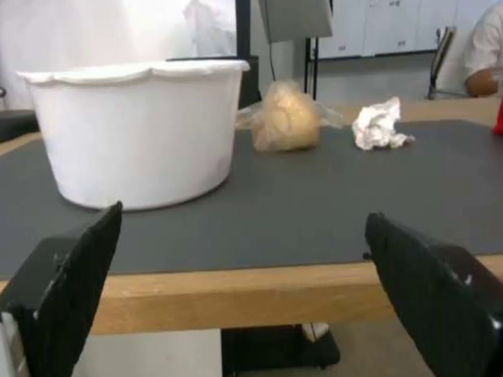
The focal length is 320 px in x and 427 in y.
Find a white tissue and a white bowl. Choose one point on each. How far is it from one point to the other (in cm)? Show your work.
White tissue: pixel (374, 125), depth ≈ 43.7 cm
White bowl: pixel (138, 134), depth ≈ 26.5 cm
Gap across the image ≈ 28.6 cm
Depth gap = 43.7 − 26.5 = 17.2 cm
Total distance = √(gap across the image² + depth gap²) = √(28.6² + 17.2²) = 33.4 cm
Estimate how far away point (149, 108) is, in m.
0.258
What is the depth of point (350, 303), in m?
0.208
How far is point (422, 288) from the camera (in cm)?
9.3
